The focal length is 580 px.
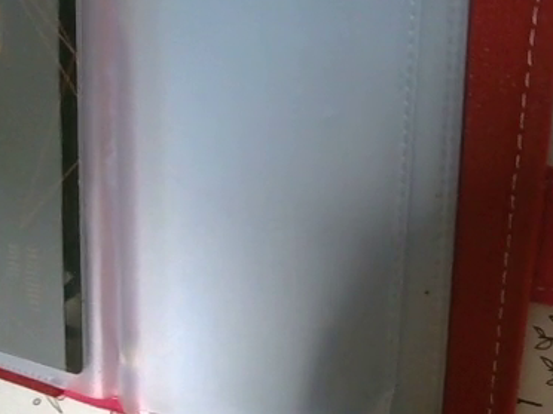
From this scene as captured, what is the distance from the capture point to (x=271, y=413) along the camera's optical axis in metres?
0.114

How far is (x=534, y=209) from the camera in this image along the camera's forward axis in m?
0.088

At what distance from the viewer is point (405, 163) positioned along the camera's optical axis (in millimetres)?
98

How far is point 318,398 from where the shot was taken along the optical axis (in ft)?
0.357

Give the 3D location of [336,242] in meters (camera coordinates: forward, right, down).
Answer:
(0.104, 0.011, 0.006)

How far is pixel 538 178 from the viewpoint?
0.087 metres

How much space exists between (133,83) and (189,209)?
0.094 ft

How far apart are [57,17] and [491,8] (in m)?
0.084

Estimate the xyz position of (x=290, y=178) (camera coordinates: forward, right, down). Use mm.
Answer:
(107, 3, -5)

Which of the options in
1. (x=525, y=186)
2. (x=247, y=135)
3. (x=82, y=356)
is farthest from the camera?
(x=82, y=356)

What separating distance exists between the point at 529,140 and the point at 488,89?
0.010m

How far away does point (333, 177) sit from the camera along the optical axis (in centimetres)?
10.3

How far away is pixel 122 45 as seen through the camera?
0.121 meters

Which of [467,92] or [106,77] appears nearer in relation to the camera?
[467,92]

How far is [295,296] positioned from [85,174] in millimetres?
53

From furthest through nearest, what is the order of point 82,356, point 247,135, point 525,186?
point 82,356 → point 247,135 → point 525,186

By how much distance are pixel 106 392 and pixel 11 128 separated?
0.063 meters

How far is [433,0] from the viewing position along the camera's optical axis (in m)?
0.093

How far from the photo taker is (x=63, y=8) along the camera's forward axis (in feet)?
0.395

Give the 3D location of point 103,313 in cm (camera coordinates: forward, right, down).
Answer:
(12.9, -3.8, 2.4)

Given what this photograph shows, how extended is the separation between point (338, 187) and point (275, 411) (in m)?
0.047

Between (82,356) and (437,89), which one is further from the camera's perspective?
(82,356)

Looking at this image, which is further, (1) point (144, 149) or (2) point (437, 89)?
(1) point (144, 149)
